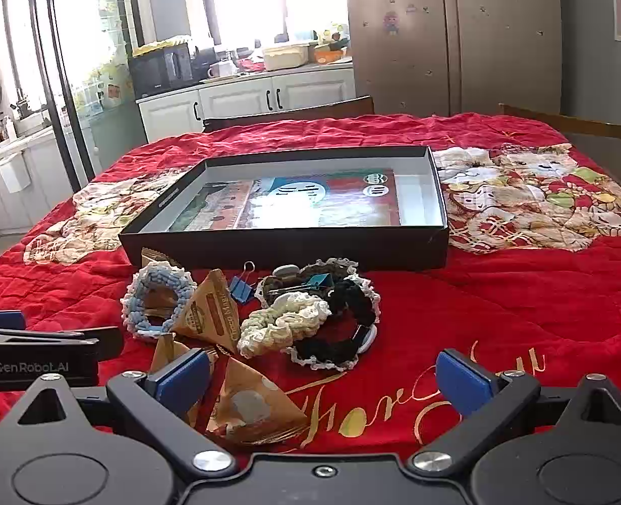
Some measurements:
The distance between the lens and the box @ (286, 246) is 0.32 m.
The spot at (444, 109) has a depth from the camera of 1.41 m.
As far as I can tell, the spot at (24, 120) is 2.67 m from the camera.
As far as I can tell, the scrunchie @ (284, 324) is 0.22 m from the camera.
Measured from the camera, the spot at (145, 137) is 2.28 m away.
In this image, the depth of the spot at (401, 131) is roughly 0.65 m.
The straight-line distance between the box @ (286, 246) and the scrunchie @ (284, 324) is 0.11 m.
